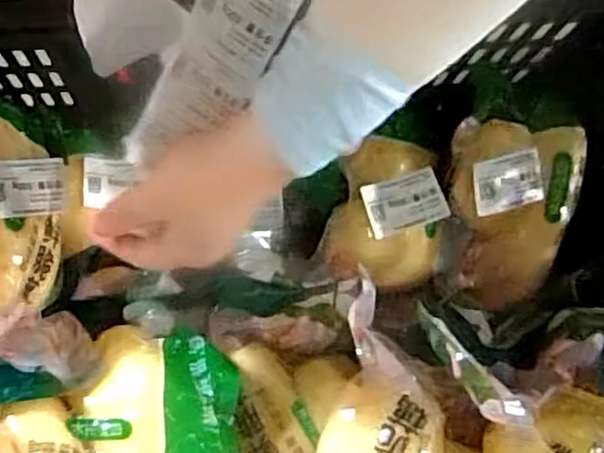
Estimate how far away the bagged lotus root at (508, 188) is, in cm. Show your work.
Opposite edges: (537, 92), (473, 305)
Actual span ≈ 16.9 cm
Span in pixels = √((537 − 473)² + (305 − 92)²) = 222 px
Focal length ≈ 680 px
Distance from the camera = focal length × actual span ÷ span in pixels = 680 × 16.9 ÷ 222 = 51.8 cm
